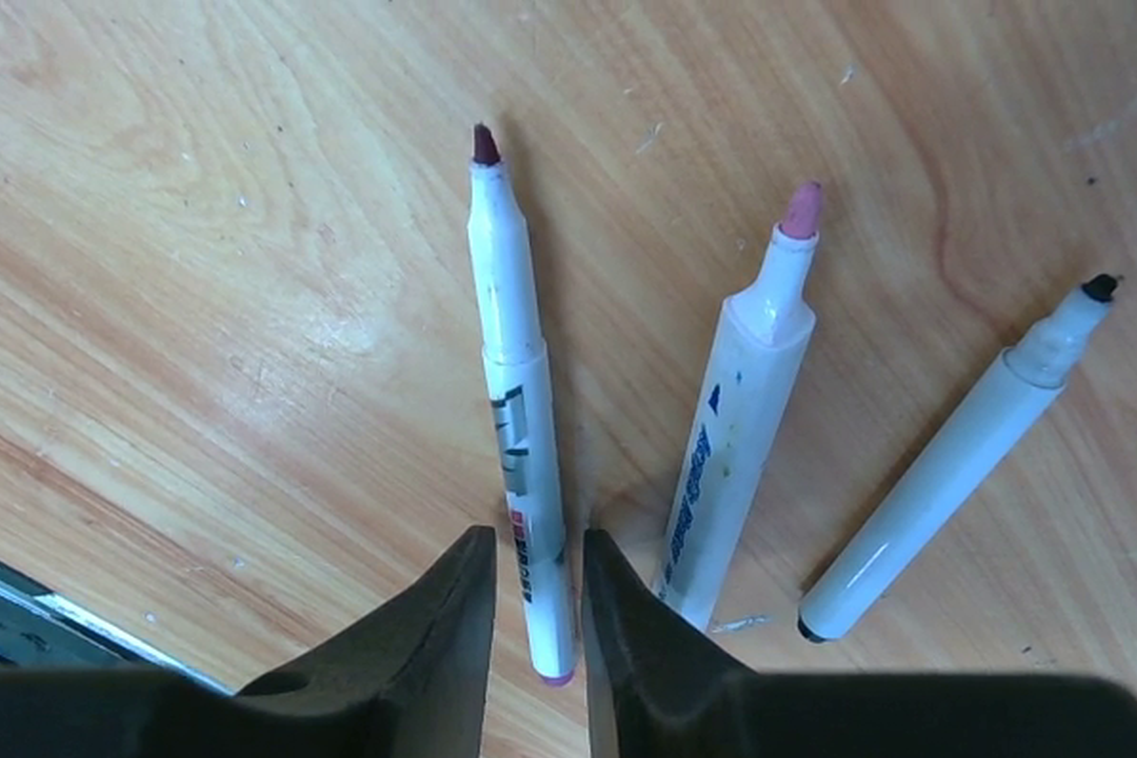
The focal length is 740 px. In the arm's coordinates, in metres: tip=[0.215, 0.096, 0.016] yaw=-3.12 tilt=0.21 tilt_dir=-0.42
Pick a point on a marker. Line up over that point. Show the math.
Marker: pixel (1021, 383)
Where the gripper would land: (537, 547)
Offset right in the picture ≈ 0.068 m
Offset up in the picture ≈ 0.058 m
Picture right, in the arm's axes = (cos(yaw), sin(yaw)) = (cos(-3.12), sin(-3.12)) = (-1.000, -0.022)
Picture up, in the arm's axes = (-sin(yaw), cos(yaw)) = (0.022, -1.000)
Move = offset right * picture right + offset up * picture up = 0.068 * (-1.000, -0.022) + 0.058 * (0.022, -1.000) = (-0.067, -0.059) m
Goal = tip + move = (0.215, 0.096) + (-0.067, -0.059) = (0.148, 0.037) m
Distance to move = sqrt((-0.067)^2 + (-0.059)^2) = 0.089 m
Lined up before moving (within 0.02 m)? 0.089 >= 0.02, so no
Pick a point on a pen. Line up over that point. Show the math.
Pen: pixel (762, 332)
Where the gripper would land: (537, 547)
Offset right in the picture ≈ 0.033 m
Offset up in the picture ≈ 0.062 m
Picture right, in the arm's axes = (cos(yaw), sin(yaw)) = (cos(-3.12), sin(-3.12)) = (-1.000, -0.022)
Picture up, in the arm's axes = (-sin(yaw), cos(yaw)) = (0.022, -1.000)
Move = offset right * picture right + offset up * picture up = 0.033 * (-1.000, -0.022) + 0.062 * (0.022, -1.000) = (-0.032, -0.063) m
Goal = tip + move = (0.215, 0.096) + (-0.032, -0.063) = (0.183, 0.033) m
Distance to move = sqrt((-0.032)^2 + (-0.063)^2) = 0.071 m
Lined up before moving (within 0.02 m)? 0.071 >= 0.02, so no
